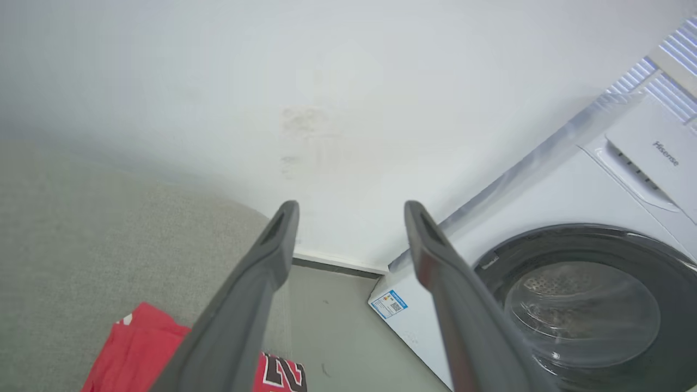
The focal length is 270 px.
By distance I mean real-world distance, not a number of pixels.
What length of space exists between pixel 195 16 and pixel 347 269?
0.702 m

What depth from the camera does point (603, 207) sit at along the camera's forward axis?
48.5 centimetres

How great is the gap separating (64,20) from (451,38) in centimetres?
56.9

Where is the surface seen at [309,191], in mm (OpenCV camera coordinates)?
(-84, 1, 602)

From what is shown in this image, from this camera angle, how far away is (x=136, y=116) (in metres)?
0.435

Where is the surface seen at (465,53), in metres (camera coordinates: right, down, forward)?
(0.210, -0.241, 0.463)

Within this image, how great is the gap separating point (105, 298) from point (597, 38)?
33.09 inches

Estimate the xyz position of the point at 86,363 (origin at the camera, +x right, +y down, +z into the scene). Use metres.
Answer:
(-0.210, 0.140, 0.201)

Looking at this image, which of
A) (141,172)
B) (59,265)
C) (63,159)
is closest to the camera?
(59,265)

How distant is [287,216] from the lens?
0.095m

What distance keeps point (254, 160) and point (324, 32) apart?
264 mm

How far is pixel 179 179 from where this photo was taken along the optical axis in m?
0.526

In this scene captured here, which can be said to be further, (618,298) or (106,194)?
(618,298)

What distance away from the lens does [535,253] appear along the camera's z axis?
0.561 metres

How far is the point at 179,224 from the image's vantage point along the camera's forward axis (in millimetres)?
338

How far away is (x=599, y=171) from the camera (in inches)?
18.77

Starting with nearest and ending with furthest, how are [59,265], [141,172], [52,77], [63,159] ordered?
[59,265]
[63,159]
[52,77]
[141,172]

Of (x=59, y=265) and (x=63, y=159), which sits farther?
(x=63, y=159)

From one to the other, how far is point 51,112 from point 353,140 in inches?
19.91

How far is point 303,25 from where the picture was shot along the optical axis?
39.5 cm

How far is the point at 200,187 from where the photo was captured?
0.546m

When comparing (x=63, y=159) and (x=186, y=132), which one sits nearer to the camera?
(x=63, y=159)

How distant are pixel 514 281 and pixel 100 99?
86.9 cm
